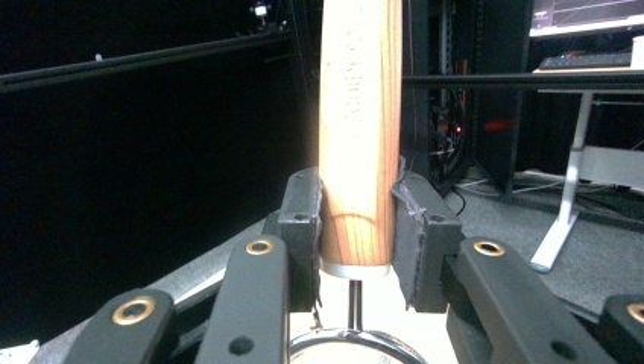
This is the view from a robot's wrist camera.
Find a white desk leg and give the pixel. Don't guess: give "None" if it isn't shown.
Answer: (567,205)
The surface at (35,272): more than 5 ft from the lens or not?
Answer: no
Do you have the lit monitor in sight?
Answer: yes
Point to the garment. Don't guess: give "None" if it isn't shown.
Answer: None
